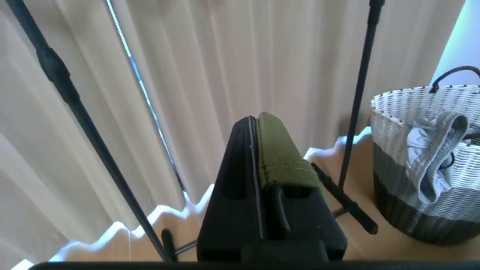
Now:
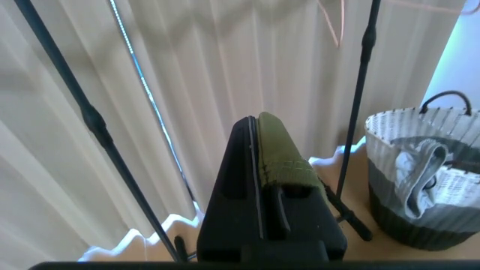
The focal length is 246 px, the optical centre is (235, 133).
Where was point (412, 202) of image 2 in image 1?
[427, 183]
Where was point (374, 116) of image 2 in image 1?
[380, 96]
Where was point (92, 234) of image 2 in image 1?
[70, 226]
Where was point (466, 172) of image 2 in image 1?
out of view
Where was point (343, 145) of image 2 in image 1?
[344, 136]
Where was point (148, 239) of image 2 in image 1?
[133, 232]
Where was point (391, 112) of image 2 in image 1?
[398, 91]
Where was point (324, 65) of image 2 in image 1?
[325, 41]
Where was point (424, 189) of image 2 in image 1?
[439, 169]
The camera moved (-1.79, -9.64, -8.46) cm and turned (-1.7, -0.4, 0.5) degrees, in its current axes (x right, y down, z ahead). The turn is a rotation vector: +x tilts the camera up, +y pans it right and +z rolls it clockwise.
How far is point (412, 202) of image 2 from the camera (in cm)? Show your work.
Same point in image 1: (427, 183)
Lens distortion: small
Corrected for the turn = (427, 183) rotated by (1.7, 0.4, -0.5) degrees = (429, 174)
Disparity in y = 174 - 202 = -28 px
Pixels from centre = 174 - 133 = 41 px
Depth = (focal length * move down - pixels from centre * move ahead) / disparity = (246 * (-9.64) - 41 * (-8.46)) / (-28) = (-2371.44 - (-346.86)) / (-28) = -2024.58 / (-28) = 72.3 cm
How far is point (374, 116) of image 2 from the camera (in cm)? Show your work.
Same point in image 1: (380, 96)
Lens distortion: small
Corrected for the turn = (380, 96) rotated by (1.7, 0.4, -0.5) degrees = (383, 87)
Disparity in y = 87 - 116 = -29 px
Pixels from centre = 87 - 133 = -46 px
Depth = (focal length * move down - pixels from centre * move ahead) / disparity = (246 * (-9.64) - (-46) * (-8.46)) / (-29) = (-2371.44 - 389.16) / (-29) = -2760.6 / (-29) = 95.2 cm
